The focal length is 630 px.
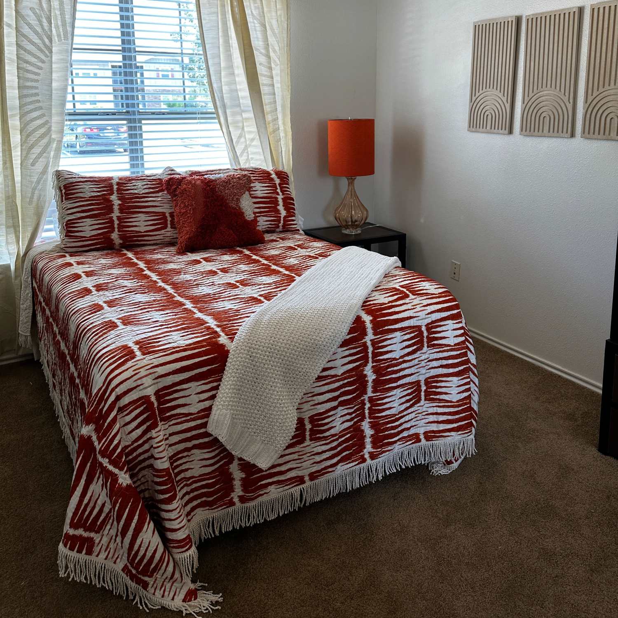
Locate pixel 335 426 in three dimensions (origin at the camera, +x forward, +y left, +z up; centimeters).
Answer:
(194, -8, -36)

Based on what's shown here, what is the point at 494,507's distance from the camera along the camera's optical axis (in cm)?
199

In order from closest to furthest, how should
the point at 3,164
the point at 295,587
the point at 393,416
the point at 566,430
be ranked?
the point at 295,587 < the point at 393,416 < the point at 566,430 < the point at 3,164

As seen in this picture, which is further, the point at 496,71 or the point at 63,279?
the point at 496,71

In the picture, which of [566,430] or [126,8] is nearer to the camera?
[566,430]

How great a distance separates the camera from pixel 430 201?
140 inches

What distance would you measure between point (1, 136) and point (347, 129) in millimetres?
1697

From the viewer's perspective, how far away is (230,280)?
2342 millimetres

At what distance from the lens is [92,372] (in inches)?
67.7

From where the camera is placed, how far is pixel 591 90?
2496 millimetres

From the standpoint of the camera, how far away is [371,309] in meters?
1.97

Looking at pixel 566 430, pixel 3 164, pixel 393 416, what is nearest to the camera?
pixel 393 416

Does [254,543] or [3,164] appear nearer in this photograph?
[254,543]

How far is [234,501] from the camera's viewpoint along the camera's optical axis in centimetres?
183

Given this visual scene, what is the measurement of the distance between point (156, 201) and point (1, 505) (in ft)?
4.79

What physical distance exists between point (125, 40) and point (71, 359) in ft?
6.12

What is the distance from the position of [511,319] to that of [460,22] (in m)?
1.50

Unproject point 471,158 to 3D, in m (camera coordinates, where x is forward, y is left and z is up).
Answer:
(3.20, -0.83, 0.77)

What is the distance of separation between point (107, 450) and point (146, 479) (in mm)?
147

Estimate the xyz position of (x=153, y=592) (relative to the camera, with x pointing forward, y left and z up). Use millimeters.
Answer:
(1619, 402, -731)

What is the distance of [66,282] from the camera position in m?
2.38

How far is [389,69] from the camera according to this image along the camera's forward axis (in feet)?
12.0

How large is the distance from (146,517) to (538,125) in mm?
2284
